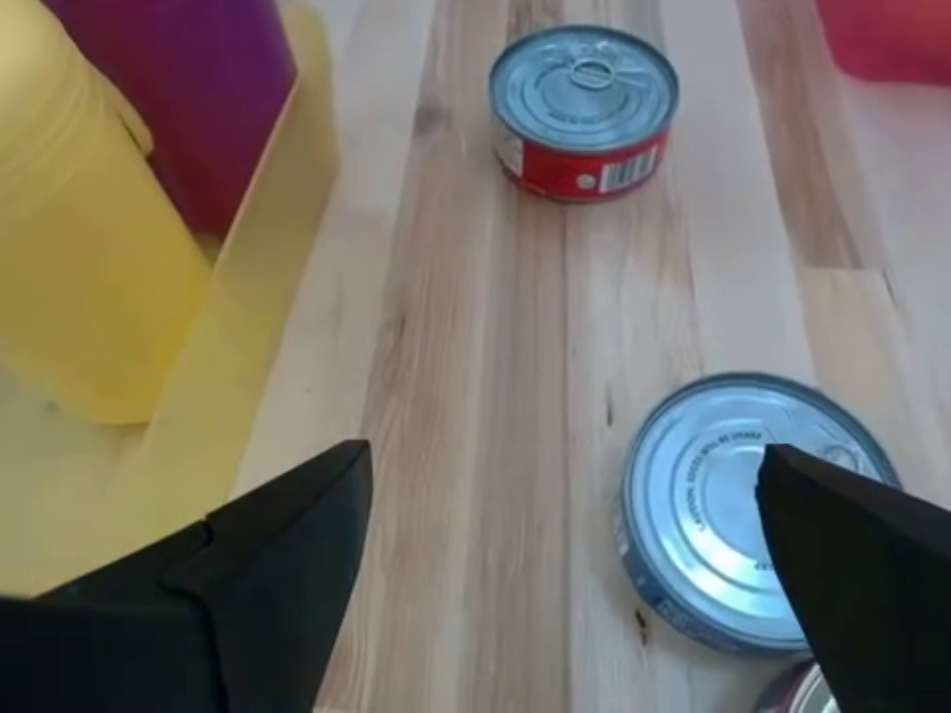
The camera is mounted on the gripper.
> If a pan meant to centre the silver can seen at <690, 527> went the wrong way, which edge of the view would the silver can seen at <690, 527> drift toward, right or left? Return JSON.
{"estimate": "right"}
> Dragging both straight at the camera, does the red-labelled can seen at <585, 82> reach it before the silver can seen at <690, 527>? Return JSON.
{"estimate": "no"}
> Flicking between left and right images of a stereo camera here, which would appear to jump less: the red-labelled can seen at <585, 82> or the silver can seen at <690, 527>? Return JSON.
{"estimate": "the red-labelled can"}
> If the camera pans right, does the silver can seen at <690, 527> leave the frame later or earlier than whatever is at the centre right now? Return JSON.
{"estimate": "later"}
